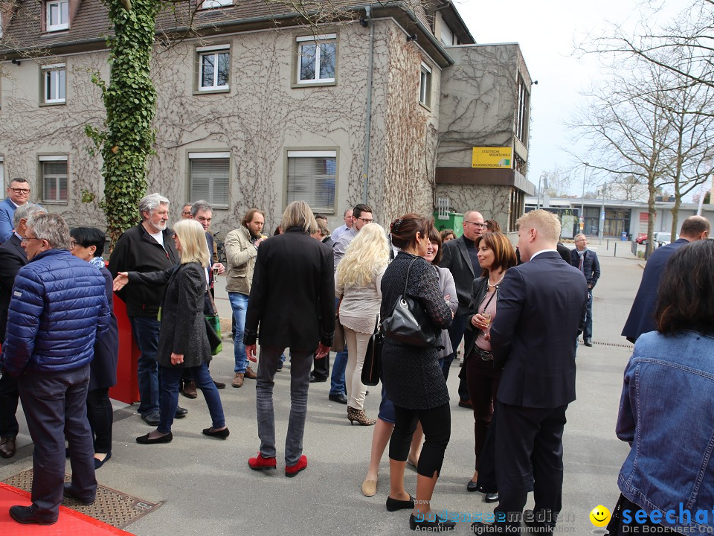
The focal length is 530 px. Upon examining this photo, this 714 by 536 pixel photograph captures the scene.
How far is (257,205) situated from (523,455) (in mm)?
14145

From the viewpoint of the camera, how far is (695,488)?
179 centimetres

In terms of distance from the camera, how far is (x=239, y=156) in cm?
1629

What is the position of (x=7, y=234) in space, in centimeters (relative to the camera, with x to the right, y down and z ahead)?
(-345, -33, 526)

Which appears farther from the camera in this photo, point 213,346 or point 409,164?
point 409,164

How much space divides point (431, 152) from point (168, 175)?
8.95m

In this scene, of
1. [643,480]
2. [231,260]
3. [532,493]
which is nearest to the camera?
[643,480]

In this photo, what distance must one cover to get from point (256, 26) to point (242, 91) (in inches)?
73.6

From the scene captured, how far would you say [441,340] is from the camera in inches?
137

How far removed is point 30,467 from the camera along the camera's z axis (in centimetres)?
400

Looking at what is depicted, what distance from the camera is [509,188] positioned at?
62.2ft

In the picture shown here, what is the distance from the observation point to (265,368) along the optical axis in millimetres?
4048

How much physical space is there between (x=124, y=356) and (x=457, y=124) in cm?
1634

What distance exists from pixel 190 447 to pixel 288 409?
1226 millimetres

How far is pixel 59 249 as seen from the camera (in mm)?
3306

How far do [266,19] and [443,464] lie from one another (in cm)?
1420

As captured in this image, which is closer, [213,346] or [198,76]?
[213,346]

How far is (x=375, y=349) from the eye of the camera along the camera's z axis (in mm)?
3751

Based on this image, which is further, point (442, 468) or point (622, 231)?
point (622, 231)

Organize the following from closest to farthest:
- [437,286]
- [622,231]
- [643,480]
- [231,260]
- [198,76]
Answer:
[643,480], [437,286], [231,260], [198,76], [622,231]

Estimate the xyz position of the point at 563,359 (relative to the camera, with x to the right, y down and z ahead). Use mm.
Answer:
(1204, 536, 3087)

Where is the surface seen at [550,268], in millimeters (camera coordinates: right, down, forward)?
(1130, 2, 3088)

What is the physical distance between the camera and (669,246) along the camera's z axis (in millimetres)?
4279
